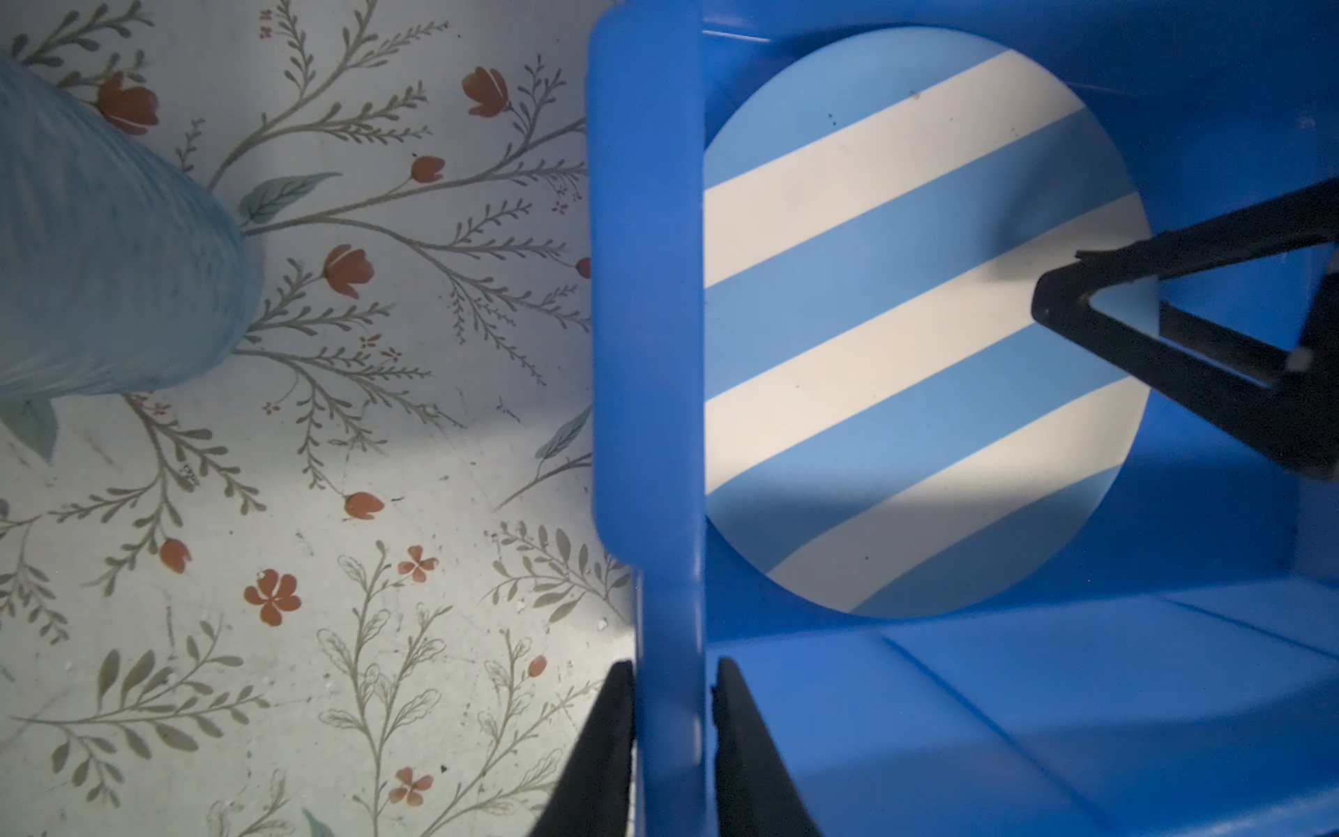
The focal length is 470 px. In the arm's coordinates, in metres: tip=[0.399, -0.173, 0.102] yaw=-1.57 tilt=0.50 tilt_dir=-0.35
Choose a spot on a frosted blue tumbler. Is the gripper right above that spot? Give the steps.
Frosted blue tumbler: at (127, 266)
Where the gripper would land: (666, 691)
Gap right in the picture ≈ -0.119 m
Gap up in the picture ≈ 0.084 m
Picture right, in the arm's axes = (cos(yaw), sin(yaw)) = (cos(-1.57), sin(-1.57)) = (0.001, -1.000)
Picture up, in the arm's axes = (-sin(yaw), cos(yaw)) = (1.000, 0.001)
Move = gap right × picture right + gap up × picture up = -0.119 × (0.001, -1.000) + 0.084 × (1.000, 0.001) = (0.084, 0.119) m
Goal = tip + move = (0.399, -0.173) + (0.084, 0.119) = (0.483, -0.054) m
Distance to move = √(0.084² + 0.119²) = 0.146 m
Lined up (within 0.02 m)? 0.146 ≥ 0.02, so no
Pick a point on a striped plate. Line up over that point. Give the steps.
Striped plate: at (918, 437)
Where the gripper would land: (666, 691)
Gap right in the picture ≈ 0.115 m
Gap up in the picture ≈ 0.044 m
Picture right, in the arm's axes = (cos(yaw), sin(yaw)) = (cos(-1.57), sin(-1.57)) = (0.001, -1.000)
Picture up, in the arm's axes = (-sin(yaw), cos(yaw)) = (1.000, 0.001)
Move = gap right × picture right + gap up × picture up = 0.115 × (0.001, -1.000) + 0.044 × (1.000, 0.001) = (0.044, -0.115) m
Goal = tip + move = (0.399, -0.173) + (0.044, -0.115) = (0.443, -0.288) m
Distance to move = √(0.044² + (-0.115)²) = 0.123 m
Lined up already (within 0.02 m)? 0.123 ≥ 0.02, so no
